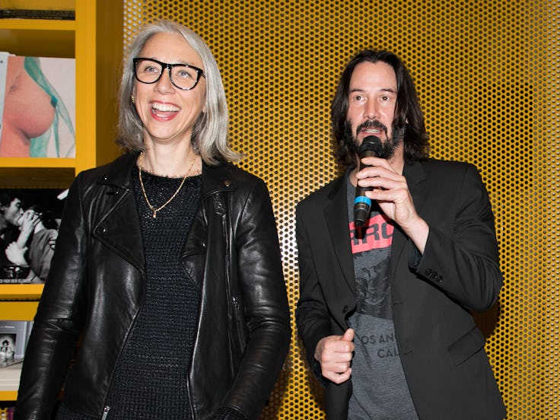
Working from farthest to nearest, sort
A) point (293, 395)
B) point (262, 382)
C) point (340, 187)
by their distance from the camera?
point (293, 395)
point (340, 187)
point (262, 382)

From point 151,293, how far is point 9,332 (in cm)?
135

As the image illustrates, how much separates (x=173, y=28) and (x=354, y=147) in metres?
0.72

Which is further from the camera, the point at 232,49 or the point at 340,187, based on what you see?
the point at 232,49

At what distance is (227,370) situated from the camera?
5.23 ft

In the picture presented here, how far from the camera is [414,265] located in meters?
1.75

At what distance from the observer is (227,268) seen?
5.45ft

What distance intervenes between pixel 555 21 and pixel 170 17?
1.90 meters

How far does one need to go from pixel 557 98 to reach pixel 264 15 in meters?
1.49

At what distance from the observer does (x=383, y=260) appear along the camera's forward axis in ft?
6.22

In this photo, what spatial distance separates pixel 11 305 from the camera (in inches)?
108

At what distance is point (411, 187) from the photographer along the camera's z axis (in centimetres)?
198

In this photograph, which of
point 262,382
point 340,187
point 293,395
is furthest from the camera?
point 293,395

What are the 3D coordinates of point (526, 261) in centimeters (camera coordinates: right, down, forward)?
(119, 25, 282)

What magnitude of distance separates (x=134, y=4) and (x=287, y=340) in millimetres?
1939

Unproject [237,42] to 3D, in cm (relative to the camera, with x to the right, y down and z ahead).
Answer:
(-21, -82, 284)

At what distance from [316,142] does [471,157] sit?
29.7 inches

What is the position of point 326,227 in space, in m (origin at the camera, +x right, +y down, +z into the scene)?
(0.16, 0.06, 2.05)

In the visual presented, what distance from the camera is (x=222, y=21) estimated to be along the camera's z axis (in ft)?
9.32

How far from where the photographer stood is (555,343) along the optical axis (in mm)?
2820

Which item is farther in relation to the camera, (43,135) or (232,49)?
(232,49)

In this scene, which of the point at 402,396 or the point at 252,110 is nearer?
the point at 402,396

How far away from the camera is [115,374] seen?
155 cm
